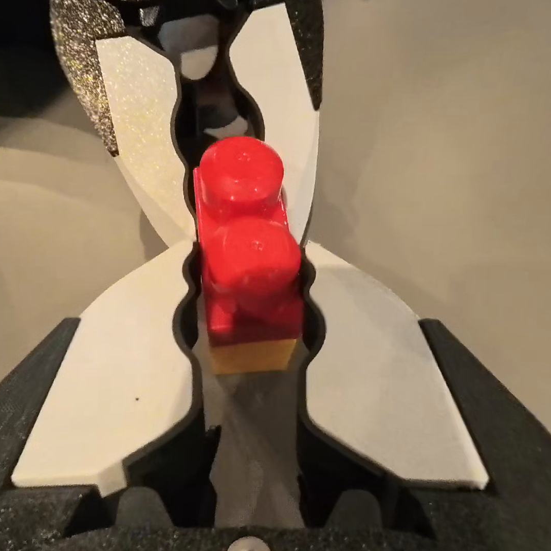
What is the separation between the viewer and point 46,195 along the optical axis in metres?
0.208

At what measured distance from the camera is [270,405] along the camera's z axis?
0.172 meters

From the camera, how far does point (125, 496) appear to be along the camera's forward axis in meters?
0.057

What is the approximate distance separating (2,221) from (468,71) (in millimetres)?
288

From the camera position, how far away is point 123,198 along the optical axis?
0.692 ft

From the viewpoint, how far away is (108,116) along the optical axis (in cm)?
14.9

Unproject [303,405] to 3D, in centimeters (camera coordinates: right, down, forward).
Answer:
(0.4, 2.3, 7.3)

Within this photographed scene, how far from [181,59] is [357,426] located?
16.7 centimetres

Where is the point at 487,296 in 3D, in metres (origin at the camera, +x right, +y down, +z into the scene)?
(0.099, 0.010, 0.203)

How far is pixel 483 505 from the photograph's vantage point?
0.197 ft

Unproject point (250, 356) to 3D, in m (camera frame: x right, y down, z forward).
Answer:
(-0.010, 0.028, 0.143)

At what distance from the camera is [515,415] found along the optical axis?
74 millimetres

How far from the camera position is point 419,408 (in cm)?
7.4

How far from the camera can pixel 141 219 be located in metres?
0.206
